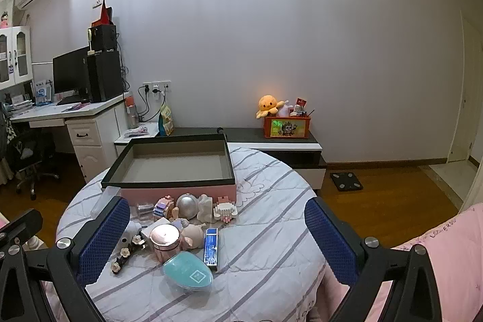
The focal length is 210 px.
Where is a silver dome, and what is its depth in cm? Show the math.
Pixel: (188, 205)
Opposite edges: (177, 206), (198, 206)
Size in the image = 198 - 177 = 21 px
True size ≈ 3.9 cm
Distance from the camera = focal length · true size / size in the image = 210 · 3.9 / 21 = 39.0 cm
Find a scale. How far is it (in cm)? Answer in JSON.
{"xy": [345, 181], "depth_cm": 152.1}
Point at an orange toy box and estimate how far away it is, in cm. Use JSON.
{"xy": [288, 126], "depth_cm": 141.1}
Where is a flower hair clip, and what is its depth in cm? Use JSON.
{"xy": [125, 256], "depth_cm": 26.6}
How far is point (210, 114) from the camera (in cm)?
166.9
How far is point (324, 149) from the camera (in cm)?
166.6
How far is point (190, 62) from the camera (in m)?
1.528
